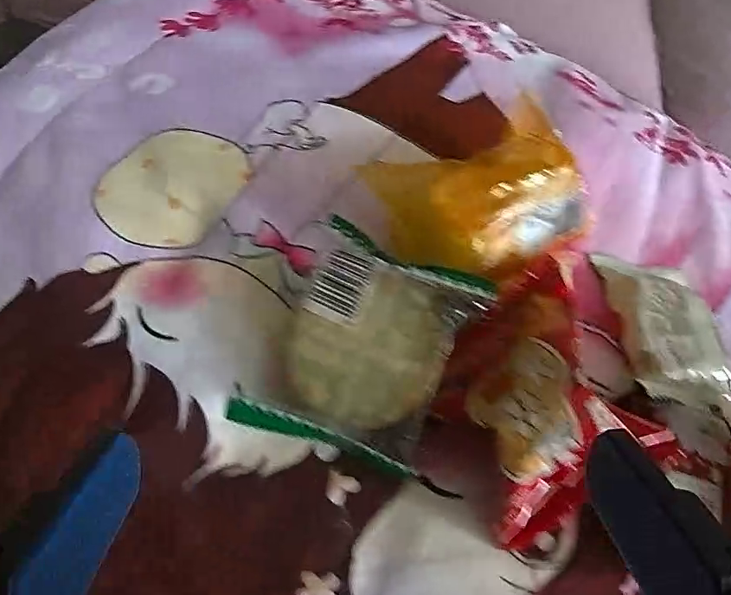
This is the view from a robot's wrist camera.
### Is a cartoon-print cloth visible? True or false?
true

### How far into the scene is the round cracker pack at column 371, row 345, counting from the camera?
Roughly 167 millimeters.

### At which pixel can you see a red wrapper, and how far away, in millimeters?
column 544, row 457, 148 millimeters

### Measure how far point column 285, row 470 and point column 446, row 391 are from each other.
Estimated: 60 millimeters.

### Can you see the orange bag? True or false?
true

